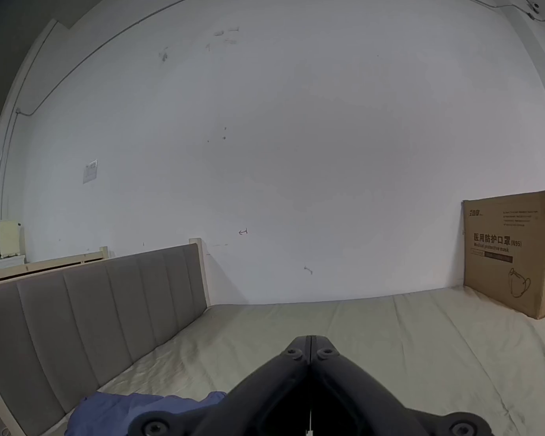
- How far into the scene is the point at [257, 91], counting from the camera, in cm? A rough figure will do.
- 120 centimeters
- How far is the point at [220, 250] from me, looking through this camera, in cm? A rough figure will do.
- 122 centimeters
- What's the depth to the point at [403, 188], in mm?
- 1020 millimeters
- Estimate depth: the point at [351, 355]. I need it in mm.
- 539 millimeters
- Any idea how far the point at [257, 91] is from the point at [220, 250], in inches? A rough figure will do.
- 37 inches
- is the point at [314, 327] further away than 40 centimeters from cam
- yes
